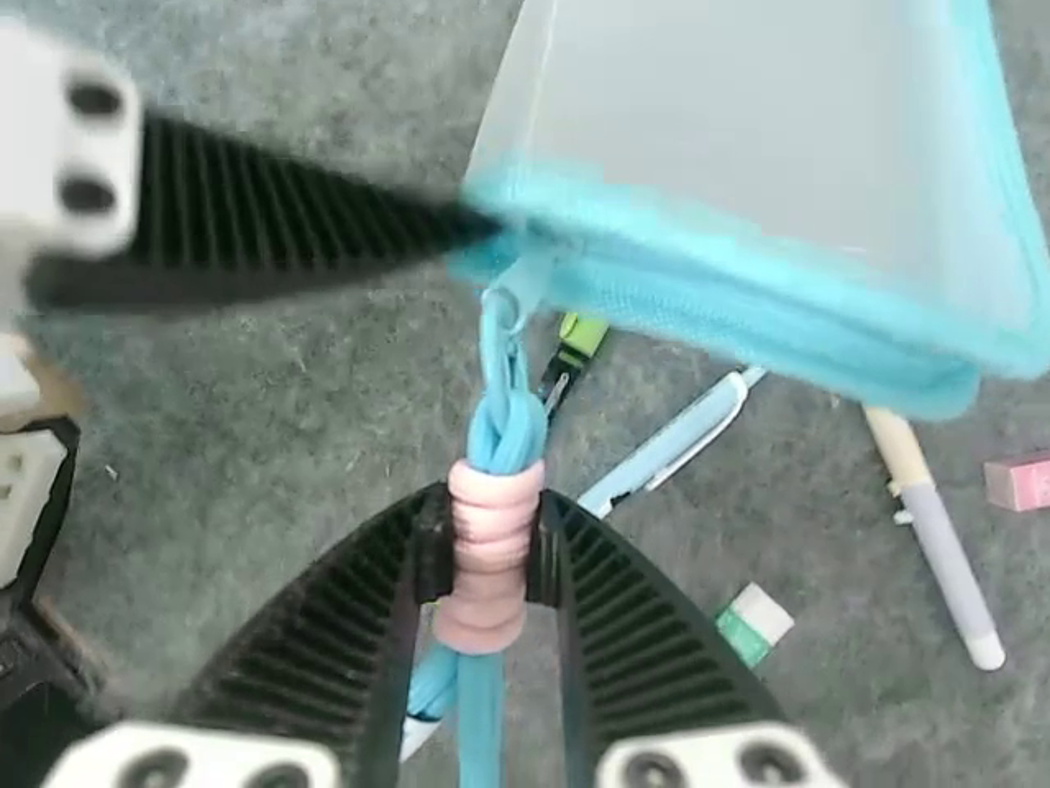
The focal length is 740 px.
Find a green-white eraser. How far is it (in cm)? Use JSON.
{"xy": [753, 621], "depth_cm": 25.4}
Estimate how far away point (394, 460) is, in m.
0.254
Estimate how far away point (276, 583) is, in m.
0.256
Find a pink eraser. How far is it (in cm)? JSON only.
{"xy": [1018, 480], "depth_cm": 26.1}
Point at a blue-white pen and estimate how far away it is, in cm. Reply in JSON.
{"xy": [676, 440], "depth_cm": 25.8}
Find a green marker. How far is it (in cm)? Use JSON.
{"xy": [573, 343], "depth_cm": 24.9}
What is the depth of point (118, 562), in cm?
25.0
